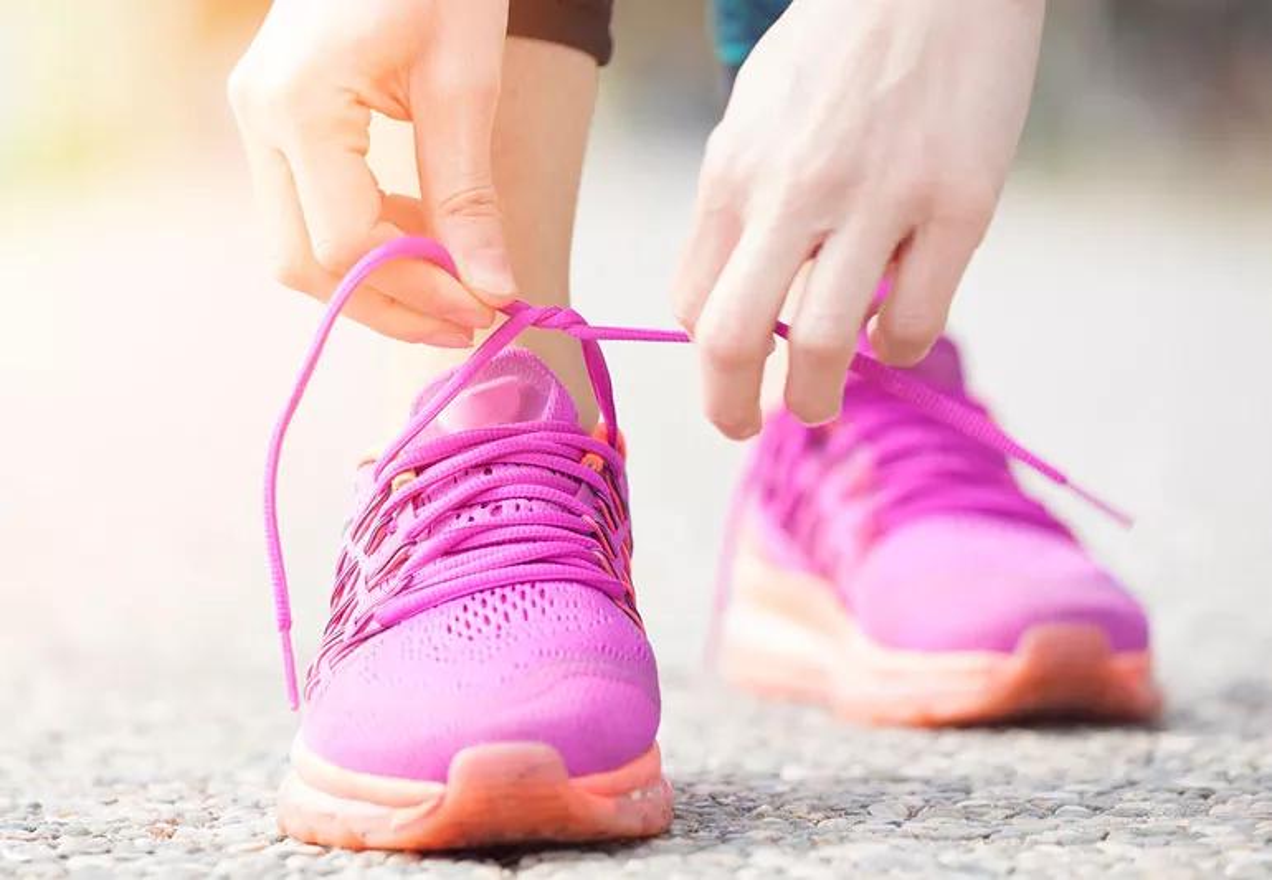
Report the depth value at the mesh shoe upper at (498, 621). The camera is 0.728 m from the mesh shoe upper at (498, 621).
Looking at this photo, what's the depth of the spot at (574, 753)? Around 0.692 m.
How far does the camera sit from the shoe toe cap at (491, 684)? 0.703 m, roughly.
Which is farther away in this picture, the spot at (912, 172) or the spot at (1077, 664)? The spot at (1077, 664), by depth.
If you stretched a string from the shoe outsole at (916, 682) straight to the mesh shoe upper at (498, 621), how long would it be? Looks like 0.239 m.
